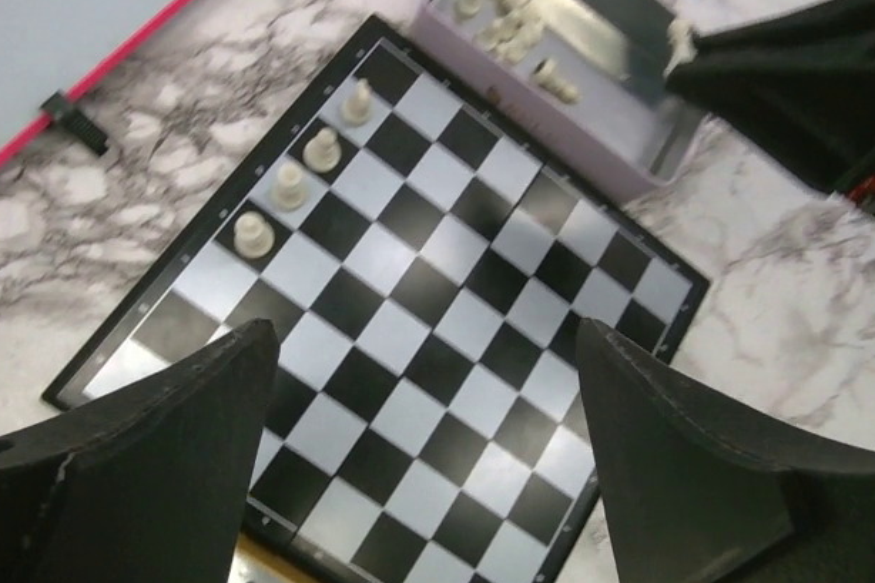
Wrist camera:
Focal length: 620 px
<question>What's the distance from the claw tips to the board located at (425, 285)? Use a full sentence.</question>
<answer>The distance from the fingertips to the board located at (425, 285) is 21.1 centimeters.</answer>
